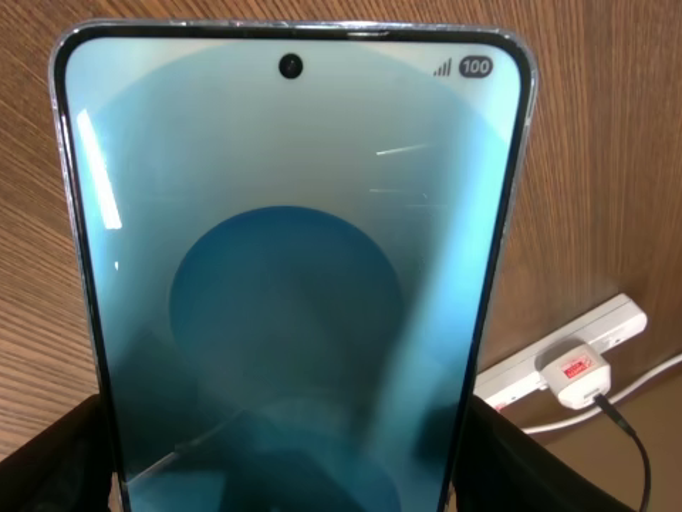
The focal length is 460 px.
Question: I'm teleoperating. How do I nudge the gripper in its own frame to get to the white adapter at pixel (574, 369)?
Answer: It's 24.1 centimeters to the right, 18.2 centimeters down and 23.5 centimeters forward.

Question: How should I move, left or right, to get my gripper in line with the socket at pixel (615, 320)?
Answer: Easy: right.

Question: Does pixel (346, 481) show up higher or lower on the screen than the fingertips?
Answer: Pixel (346, 481) is lower in the picture.

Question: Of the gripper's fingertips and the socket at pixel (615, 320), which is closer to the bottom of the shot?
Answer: The gripper's fingertips are nearer the bottom of the shot than the socket at pixel (615, 320).

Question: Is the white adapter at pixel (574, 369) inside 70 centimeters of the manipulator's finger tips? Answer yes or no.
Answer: Yes.

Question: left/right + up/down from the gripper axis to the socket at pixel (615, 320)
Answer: Aligning the claw with the socket at pixel (615, 320) in the gripper frame takes 28.8 centimeters to the right and 15.5 centimeters down.

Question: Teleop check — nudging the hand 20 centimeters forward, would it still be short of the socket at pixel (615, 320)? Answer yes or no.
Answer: Yes.

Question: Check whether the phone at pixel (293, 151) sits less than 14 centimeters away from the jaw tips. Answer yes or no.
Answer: Yes.

